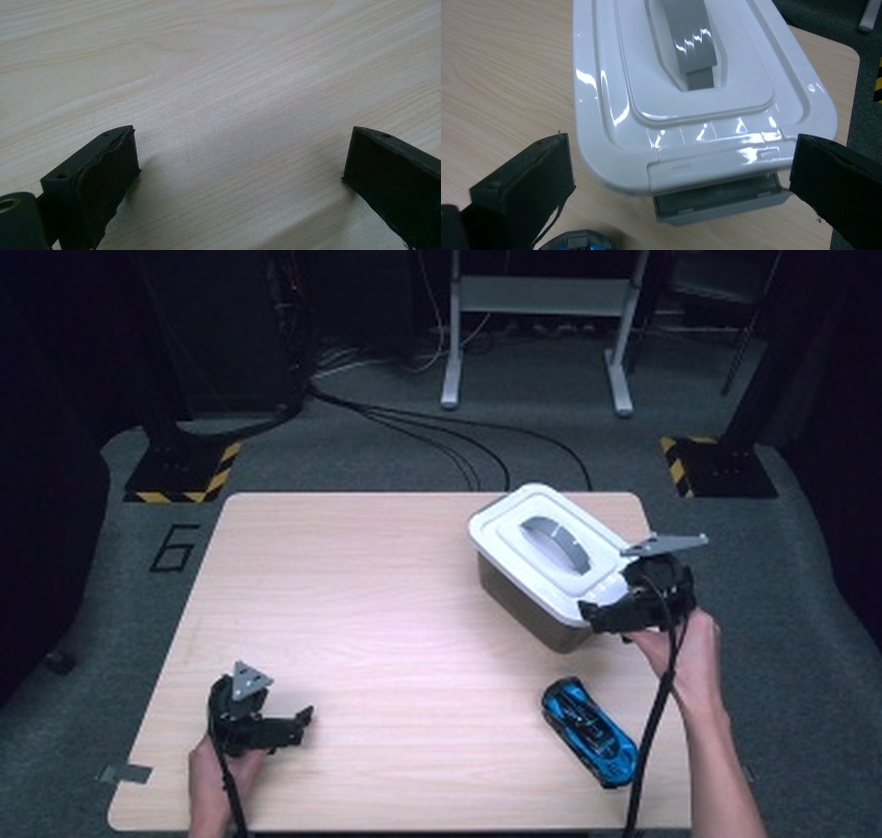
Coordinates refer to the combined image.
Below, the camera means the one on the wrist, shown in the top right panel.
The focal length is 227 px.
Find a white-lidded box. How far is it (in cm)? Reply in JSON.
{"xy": [691, 98], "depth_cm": 15.1}
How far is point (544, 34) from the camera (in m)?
0.352
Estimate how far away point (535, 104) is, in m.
0.296
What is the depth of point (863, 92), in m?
1.088
